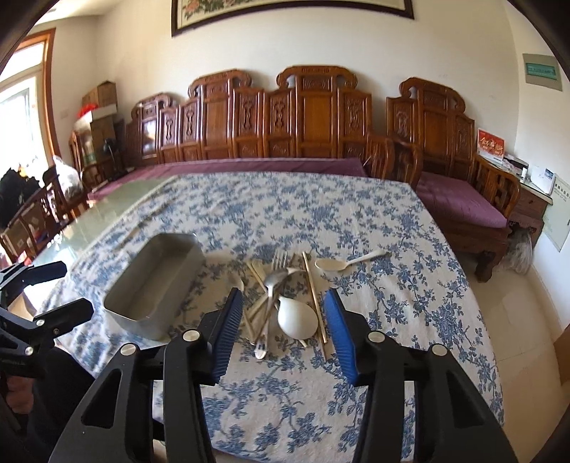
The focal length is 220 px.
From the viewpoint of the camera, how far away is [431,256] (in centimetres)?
39.5

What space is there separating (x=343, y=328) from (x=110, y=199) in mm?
1100

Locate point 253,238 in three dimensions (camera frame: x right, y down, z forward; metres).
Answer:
(-0.066, -0.004, 0.471)

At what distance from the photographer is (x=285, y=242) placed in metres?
0.456

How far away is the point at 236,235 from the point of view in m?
0.482

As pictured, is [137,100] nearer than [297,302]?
No

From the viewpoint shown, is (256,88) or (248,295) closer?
(248,295)

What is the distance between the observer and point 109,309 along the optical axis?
0.267 metres

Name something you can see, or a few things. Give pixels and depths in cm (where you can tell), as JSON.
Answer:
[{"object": "large white spoon", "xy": [297, 318], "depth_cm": 28.2}, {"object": "side cabinet", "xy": [533, 199]}, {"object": "grey metal tray", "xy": [156, 281], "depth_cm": 37.1}, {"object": "small white spoon", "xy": [338, 263], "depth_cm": 39.2}, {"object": "blue-flowered tablecloth", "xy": [409, 285], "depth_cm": 34.0}]

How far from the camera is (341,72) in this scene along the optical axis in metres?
1.049

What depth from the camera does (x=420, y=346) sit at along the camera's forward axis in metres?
0.245

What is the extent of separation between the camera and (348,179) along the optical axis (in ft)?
2.414

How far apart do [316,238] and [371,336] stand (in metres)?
0.394

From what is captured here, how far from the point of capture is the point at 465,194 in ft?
2.854

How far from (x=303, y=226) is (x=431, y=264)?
29.9 cm

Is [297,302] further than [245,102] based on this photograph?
No

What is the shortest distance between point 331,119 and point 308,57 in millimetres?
490

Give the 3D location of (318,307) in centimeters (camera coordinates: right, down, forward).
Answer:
(5.2, 10.1, 31.6)
